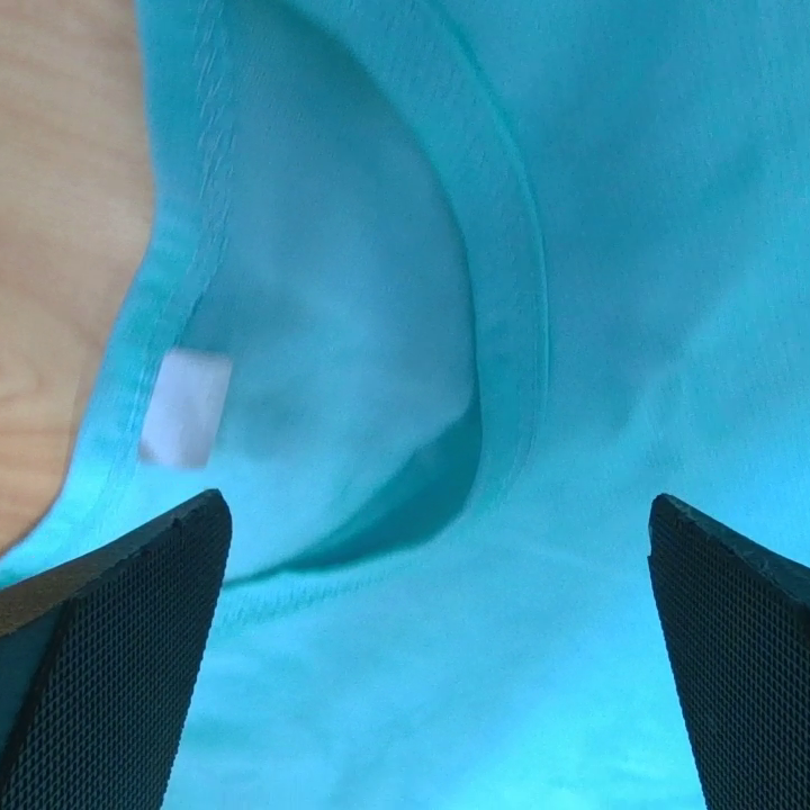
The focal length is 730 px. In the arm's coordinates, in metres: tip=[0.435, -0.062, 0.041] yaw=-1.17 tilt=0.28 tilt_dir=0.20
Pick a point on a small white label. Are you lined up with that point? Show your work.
Small white label: pixel (192, 380)
Going straight down, the gripper lands at: (433, 447)
Error right in the picture ≈ -0.050 m
Error up in the picture ≈ 0.019 m
Picture right, in the arm's axes = (cos(yaw), sin(yaw)) = (cos(-1.17), sin(-1.17)) = (0.390, -0.921)
Picture up, in the arm's axes = (-sin(yaw), cos(yaw)) = (0.921, 0.390)
Move = error right · picture right + error up · picture up = -0.050 · (0.390, -0.921) + 0.019 · (0.921, 0.390) = (-0.002, 0.053) m
Target = tip + move = (0.435, -0.062) + (-0.002, 0.053) = (0.433, -0.009) m
Length of the move = √((-0.002)² + 0.053²) = 0.053 m
Lined up (within 0.02 m)? 0.053 ≥ 0.02, so no
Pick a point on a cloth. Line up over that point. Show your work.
Cloth: pixel (597, 254)
Going straight down, the gripper lands at: (433, 447)
Error right in the picture ≈ 0.032 m
Error up in the picture ≈ 0.046 m
Picture right, in the arm's axes = (cos(yaw), sin(yaw)) = (cos(-1.17), sin(-1.17)) = (0.390, -0.921)
Picture up, in the arm's axes = (-sin(yaw), cos(yaw)) = (0.921, 0.390)
Move = error right · picture right + error up · picture up = 0.032 · (0.390, -0.921) + 0.046 · (0.921, 0.390) = (0.055, -0.012) m
Target = tip + move = (0.435, -0.062) + (0.055, -0.012) = (0.490, -0.074) m
Length of the move = √(0.055² + (-0.012)²) = 0.056 m
Lined up to begin with (within 0.02 m)? 0.056 ≥ 0.02, so no
